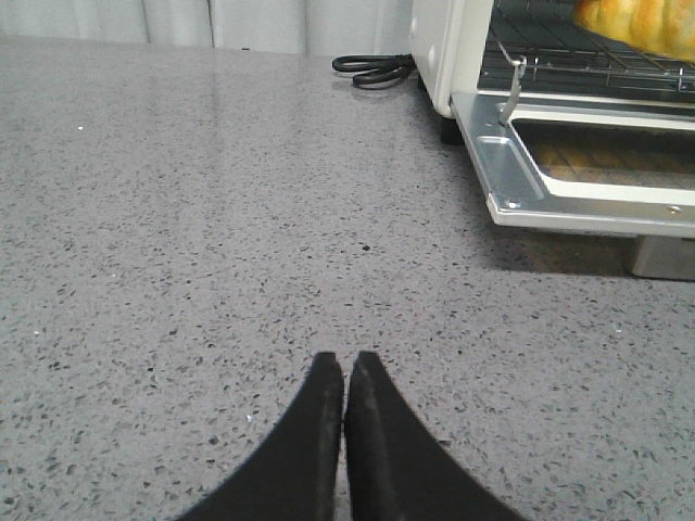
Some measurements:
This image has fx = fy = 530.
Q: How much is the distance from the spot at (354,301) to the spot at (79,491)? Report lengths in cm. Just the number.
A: 12.1
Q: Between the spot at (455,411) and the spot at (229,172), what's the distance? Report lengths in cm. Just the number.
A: 21.5
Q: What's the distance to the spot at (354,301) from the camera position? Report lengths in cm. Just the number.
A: 23.4
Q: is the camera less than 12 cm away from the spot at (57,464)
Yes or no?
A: no
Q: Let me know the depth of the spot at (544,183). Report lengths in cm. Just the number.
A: 26.5
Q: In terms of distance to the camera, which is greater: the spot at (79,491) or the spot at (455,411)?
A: spot at (455,411)
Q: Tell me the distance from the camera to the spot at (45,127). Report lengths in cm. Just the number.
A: 38.2
